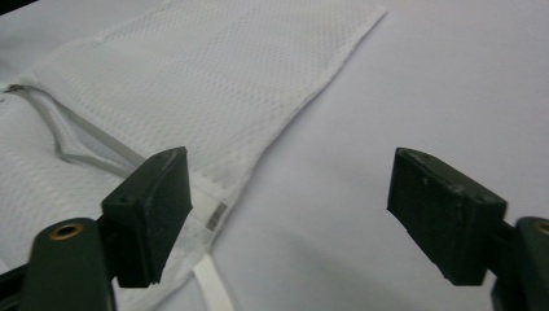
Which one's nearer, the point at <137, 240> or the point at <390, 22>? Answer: The point at <137, 240>
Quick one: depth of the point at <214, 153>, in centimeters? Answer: Around 20.0 cm
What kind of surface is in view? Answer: It is a plain, smooth, pale surface.
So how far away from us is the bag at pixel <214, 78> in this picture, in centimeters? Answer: Around 26.3 cm
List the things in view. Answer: A mesh fabric item with a zip, and two gripper fingers.
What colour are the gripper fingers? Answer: The gripper fingers are black.
